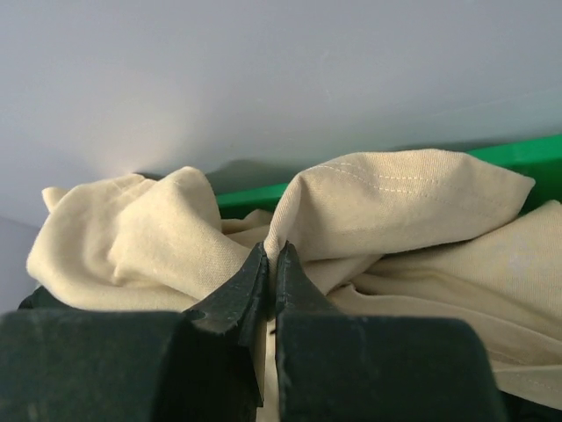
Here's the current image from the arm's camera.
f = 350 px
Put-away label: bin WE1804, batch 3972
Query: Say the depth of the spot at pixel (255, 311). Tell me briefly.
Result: 79 millimeters.
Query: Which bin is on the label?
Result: Bin WE1804
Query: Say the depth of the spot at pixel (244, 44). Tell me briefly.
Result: 130 millimeters, roughly.
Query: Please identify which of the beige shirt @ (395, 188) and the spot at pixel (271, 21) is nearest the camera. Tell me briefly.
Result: The spot at pixel (271, 21), by the look of it.
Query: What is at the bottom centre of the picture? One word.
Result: Gripper
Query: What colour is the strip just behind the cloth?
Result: The strip behind the cloth is green.
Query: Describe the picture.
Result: A dark two-fingered gripper is pinching a crumpled piece of beige fabric with visible stitching, with a green edge and a plain grey surface behind it.
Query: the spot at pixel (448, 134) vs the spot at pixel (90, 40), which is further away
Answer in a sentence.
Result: The spot at pixel (448, 134) lies farther out.
